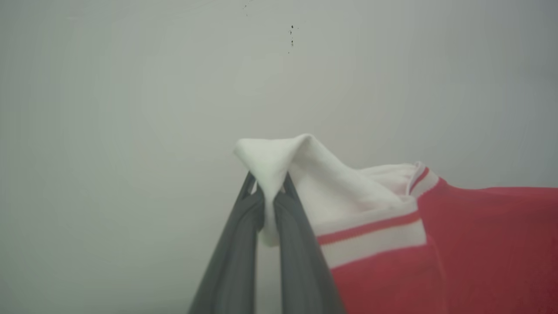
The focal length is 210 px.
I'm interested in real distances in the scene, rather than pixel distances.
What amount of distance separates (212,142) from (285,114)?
0.459 feet

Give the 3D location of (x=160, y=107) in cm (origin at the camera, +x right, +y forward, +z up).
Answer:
(-19.4, 35.2, 6.9)

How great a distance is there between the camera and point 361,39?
39.3 cm

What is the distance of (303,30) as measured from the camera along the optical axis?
373 millimetres

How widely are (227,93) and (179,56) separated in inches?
3.71

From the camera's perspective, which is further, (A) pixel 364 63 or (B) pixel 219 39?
(A) pixel 364 63

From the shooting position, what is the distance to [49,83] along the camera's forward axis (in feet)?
1.017

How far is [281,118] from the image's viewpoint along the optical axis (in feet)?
1.284

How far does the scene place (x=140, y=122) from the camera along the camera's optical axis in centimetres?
34.9

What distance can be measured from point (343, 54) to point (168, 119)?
1.078ft

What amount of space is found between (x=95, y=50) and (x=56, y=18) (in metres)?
0.066

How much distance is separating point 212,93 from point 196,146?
94 millimetres

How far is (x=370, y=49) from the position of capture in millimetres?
399

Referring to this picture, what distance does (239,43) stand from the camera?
0.360m

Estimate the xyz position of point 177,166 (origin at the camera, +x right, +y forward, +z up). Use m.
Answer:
(-0.175, 0.371, -0.031)

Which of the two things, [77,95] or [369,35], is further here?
[369,35]

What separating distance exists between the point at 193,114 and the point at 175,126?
3.5 centimetres

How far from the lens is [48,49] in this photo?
30.0 centimetres

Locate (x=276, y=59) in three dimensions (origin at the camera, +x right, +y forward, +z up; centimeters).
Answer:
(-0.3, 37.4, 15.7)

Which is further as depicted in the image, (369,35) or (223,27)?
(369,35)

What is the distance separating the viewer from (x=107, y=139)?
1.121 feet
